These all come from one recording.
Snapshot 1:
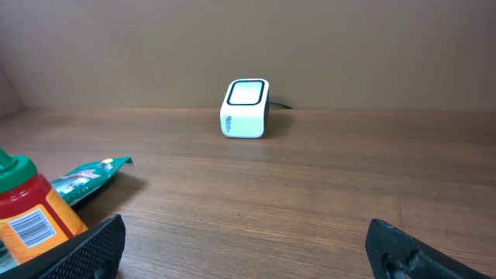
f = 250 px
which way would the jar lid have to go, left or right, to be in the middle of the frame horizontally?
Right.
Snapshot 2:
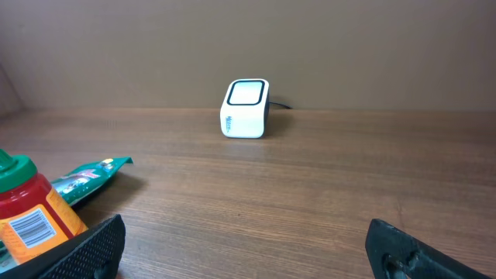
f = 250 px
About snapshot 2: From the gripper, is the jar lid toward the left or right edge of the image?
Left.
